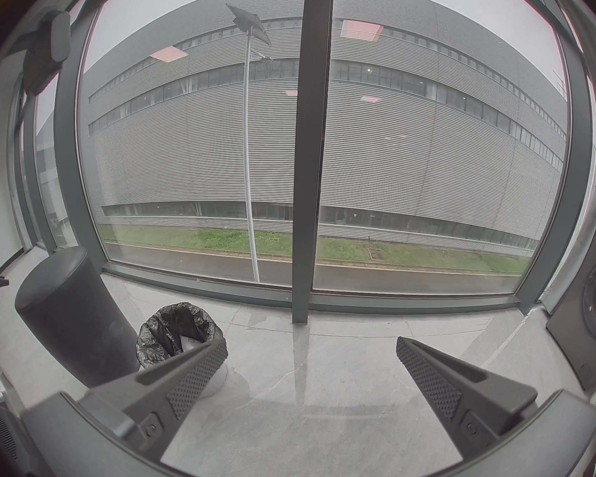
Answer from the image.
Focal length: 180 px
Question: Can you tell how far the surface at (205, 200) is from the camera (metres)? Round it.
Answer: 0.72

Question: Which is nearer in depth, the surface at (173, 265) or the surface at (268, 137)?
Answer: surface at (268, 137)

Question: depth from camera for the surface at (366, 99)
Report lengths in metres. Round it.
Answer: 0.49

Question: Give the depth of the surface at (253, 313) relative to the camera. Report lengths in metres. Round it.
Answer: 0.77

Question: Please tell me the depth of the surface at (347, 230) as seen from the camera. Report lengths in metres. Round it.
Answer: 0.72

